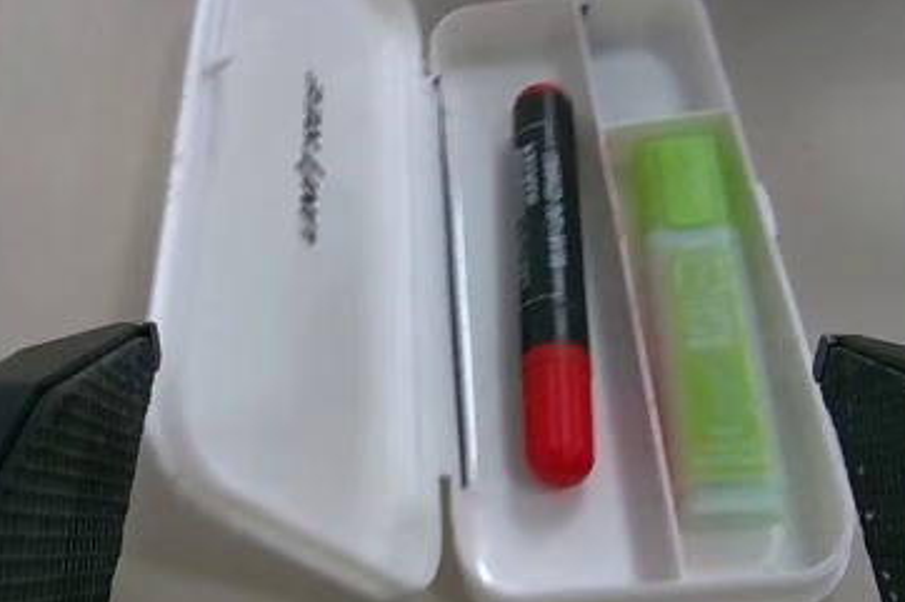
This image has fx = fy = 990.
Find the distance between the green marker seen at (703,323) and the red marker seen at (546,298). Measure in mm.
Around 39 mm

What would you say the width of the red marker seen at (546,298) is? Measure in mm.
Around 16 mm

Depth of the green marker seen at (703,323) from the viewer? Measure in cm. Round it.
Around 24 cm

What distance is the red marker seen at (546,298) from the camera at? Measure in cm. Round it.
Around 25 cm

